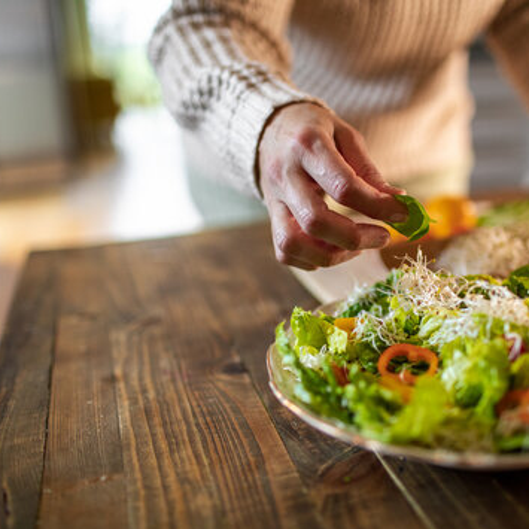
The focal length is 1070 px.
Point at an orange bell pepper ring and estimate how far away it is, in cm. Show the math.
Pixel: (412, 356)
Edge pixels: (377, 364), (437, 359)
Apparent size = √((437 − 377)² + (364 − 359)²) = 60 px
Real size ≈ 3.9 cm
Distance from the camera = focal length × real size / apparent size = 1070 × 3.9 / 60 = 69.5 cm
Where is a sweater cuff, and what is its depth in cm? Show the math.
Pixel: (255, 127)
Edge pixels: (228, 182), (280, 81)
Apparent size = √((280 − 228)² + (182 − 81)²) = 114 px
Real size ≈ 9.2 cm
Distance from the camera = focal length × real size / apparent size = 1070 × 9.2 / 114 = 86.4 cm
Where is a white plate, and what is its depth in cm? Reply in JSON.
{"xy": [492, 462], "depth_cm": 60.1}
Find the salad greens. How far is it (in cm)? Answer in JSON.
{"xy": [491, 362], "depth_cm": 64.7}
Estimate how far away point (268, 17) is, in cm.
103.8
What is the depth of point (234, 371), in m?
0.826
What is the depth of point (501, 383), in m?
0.642
